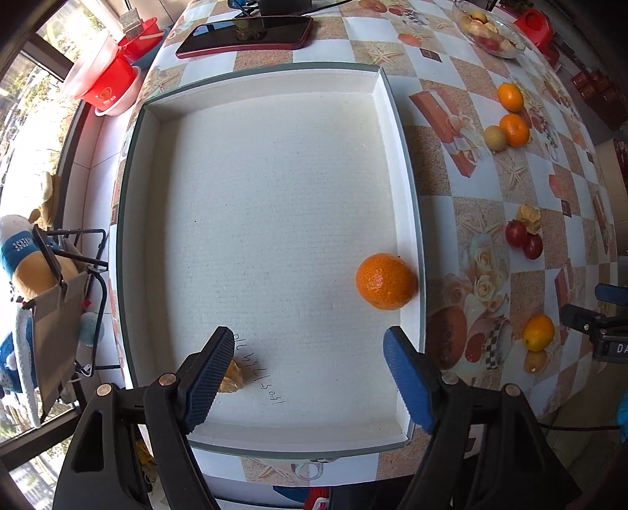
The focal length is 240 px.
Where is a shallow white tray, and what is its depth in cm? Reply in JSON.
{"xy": [408, 219], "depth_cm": 14.5}
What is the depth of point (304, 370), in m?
0.16
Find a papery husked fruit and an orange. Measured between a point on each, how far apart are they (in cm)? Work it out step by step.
Papery husked fruit: at (235, 377), depth ≈ 14.6 cm
Orange: at (387, 281), depth ≈ 13.2 cm
Difference in the image plane ≈ 11.6 cm
Depth difference = 14.6 − 13.2 = 1.4 cm
Straight-line distance = √(difference in the image plane² + depth difference²) = √(11.6² + 1.4²) = 11.7 cm
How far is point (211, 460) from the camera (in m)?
0.17
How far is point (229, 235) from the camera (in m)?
0.17
